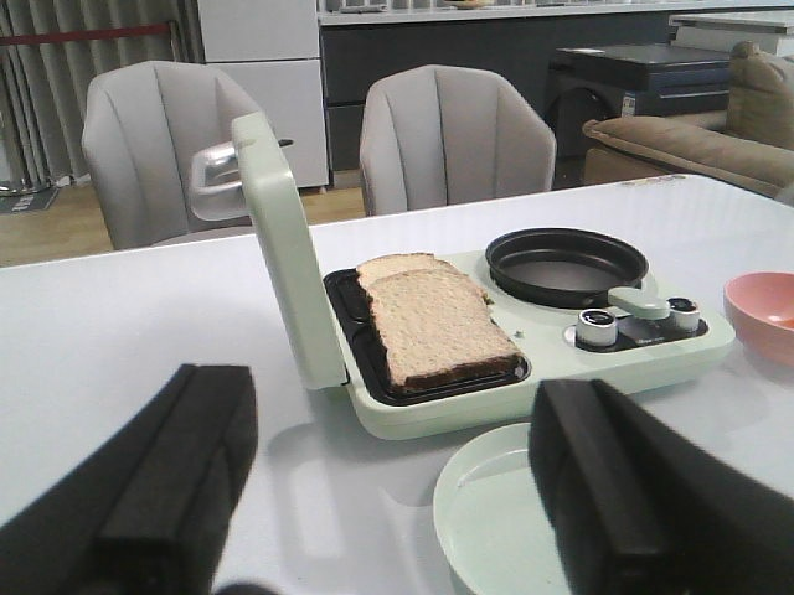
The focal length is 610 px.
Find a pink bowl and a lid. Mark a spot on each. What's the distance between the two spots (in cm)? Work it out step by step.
Pink bowl: pixel (759, 298), depth ≈ 63.4 cm
Lid: pixel (268, 182), depth ≈ 36.6 cm
Offset across the image ≈ 45.9 cm
Depth offset = 63.4 - 36.6 = 26.8 cm
Straight-line distance = √(offset across the image² + depth offset²) = √(45.9² + 26.8²) = 53.2 cm
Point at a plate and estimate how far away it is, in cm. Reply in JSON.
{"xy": [494, 532], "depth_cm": 41.6}
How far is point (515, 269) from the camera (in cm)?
67.3
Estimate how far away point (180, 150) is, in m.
1.68
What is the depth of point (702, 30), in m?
2.56
